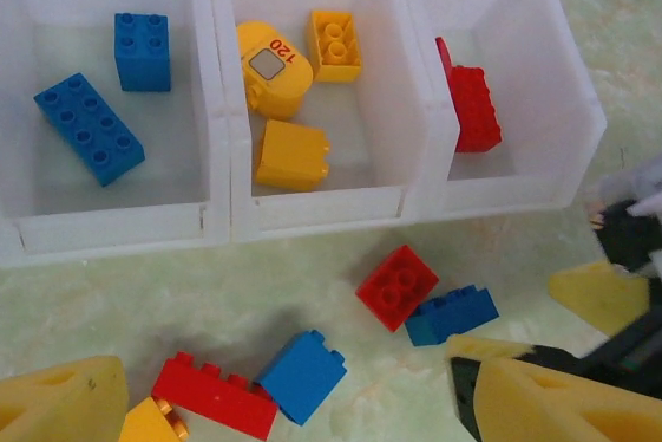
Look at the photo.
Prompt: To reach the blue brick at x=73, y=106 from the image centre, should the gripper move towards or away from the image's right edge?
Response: away from

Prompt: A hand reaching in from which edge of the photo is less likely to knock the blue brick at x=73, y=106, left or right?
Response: right

